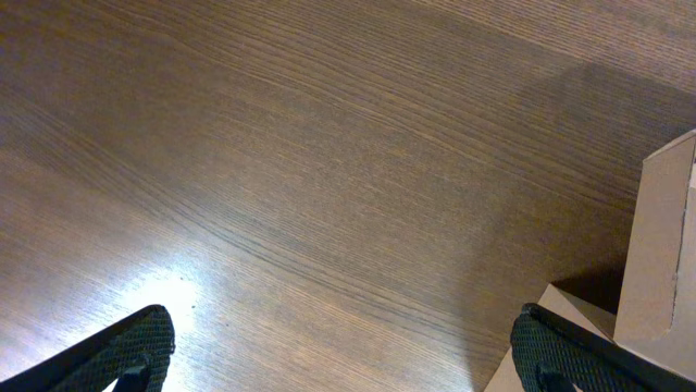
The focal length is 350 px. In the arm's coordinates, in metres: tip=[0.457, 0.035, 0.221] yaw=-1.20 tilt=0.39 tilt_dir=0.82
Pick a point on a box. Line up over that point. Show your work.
Box: pixel (656, 317)
Going straight down, the gripper lands at: (392, 206)
Offset right in the image ≈ 0.148 m
Offset up in the image ≈ -0.039 m
Image right, in the arm's axes = (cos(yaw), sin(yaw)) = (cos(-1.20), sin(-1.20)) = (0.362, -0.932)
Image up, in the arm's axes = (-sin(yaw), cos(yaw)) = (0.932, 0.362)
Move = offset right × image right + offset up × image up = 0.148 × (0.362, -0.932) + (-0.039) × (0.932, 0.362) = (0.017, -0.152) m
Target = tip + move = (0.457, 0.035) + (0.017, -0.152) = (0.474, -0.117) m
Distance to move = √(0.017² + (-0.152)²) = 0.153 m
Already lined up (within 0.02 m)? 0.153 ≥ 0.02, so no
